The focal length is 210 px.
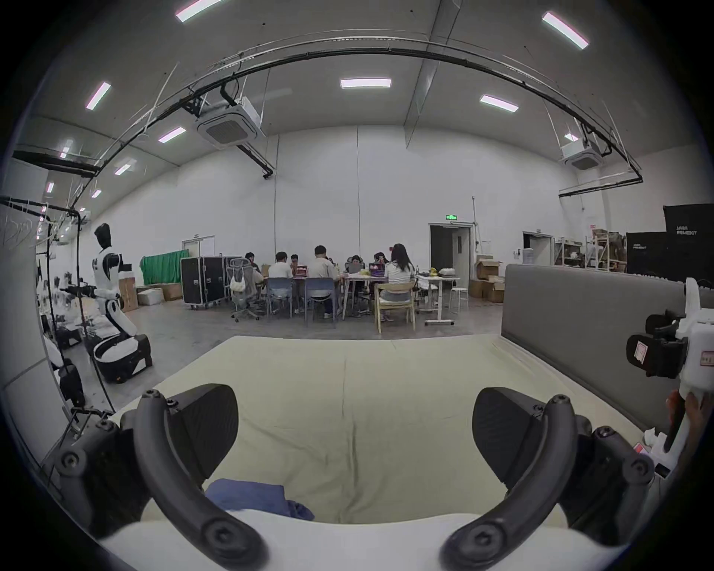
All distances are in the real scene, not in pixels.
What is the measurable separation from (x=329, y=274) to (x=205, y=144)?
694.4 centimetres

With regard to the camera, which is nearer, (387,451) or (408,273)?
(387,451)

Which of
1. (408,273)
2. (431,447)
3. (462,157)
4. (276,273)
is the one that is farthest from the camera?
(462,157)

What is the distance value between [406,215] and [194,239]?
7.230 metres

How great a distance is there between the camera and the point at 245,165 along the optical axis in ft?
18.665

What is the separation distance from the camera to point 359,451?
485 mm

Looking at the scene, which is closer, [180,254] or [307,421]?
[307,421]

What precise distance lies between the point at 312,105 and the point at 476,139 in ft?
17.918

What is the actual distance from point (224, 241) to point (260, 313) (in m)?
3.694

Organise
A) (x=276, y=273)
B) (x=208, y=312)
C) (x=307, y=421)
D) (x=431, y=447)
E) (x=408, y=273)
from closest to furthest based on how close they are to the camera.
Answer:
(x=431, y=447)
(x=307, y=421)
(x=408, y=273)
(x=276, y=273)
(x=208, y=312)

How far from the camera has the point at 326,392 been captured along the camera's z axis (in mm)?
800

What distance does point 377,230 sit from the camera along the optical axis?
5.914m

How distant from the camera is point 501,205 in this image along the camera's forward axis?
569.9 cm

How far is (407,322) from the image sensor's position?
3.431 m

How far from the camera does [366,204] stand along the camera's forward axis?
5825 mm

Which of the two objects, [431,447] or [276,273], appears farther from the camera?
[276,273]

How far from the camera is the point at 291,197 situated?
19.115ft

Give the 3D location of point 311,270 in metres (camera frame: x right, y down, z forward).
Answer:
(-0.712, -0.246, 3.230)

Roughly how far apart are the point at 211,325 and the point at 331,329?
7.443ft

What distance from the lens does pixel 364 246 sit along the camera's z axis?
235.20 inches

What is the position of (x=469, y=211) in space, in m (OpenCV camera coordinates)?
(3.497, -2.347, 5.770)

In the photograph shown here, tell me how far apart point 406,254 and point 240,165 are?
21.303 feet

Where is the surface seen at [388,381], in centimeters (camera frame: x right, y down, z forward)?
(13.9, 42.0, 87.0)
